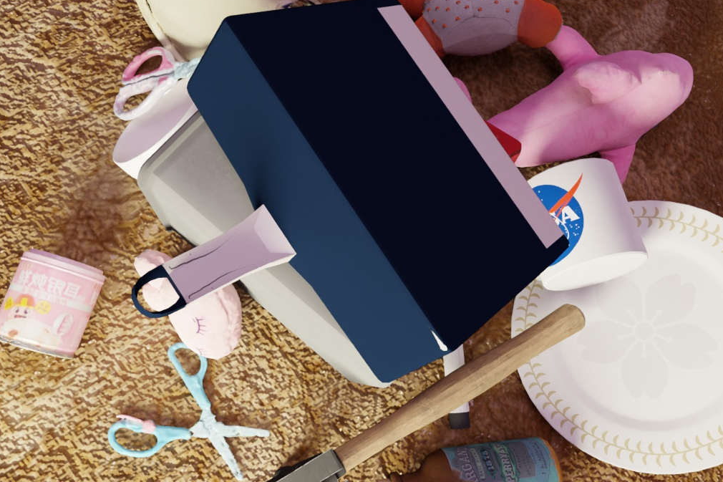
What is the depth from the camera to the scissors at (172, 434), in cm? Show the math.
Edge pixels: (167, 356), (269, 433)
True span across the line of sight ≈ 11.2 cm
Span in the image = √((269 - 167)² + (433 - 356)²) = 128 px
Focal length ≈ 660 px
Distance from the camera = focal length × true span / span in the image = 660 × 11.2 / 128 = 57.7 cm
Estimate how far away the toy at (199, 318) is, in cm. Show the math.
Edge pixels: (133, 265), (241, 316)
True span across the line of sight ≈ 10.1 cm
Span in the image = √((241 - 133)² + (316 - 265)²) = 119 px
Distance from the camera = focal length × true span / span in the image = 660 × 10.1 / 119 = 56.0 cm
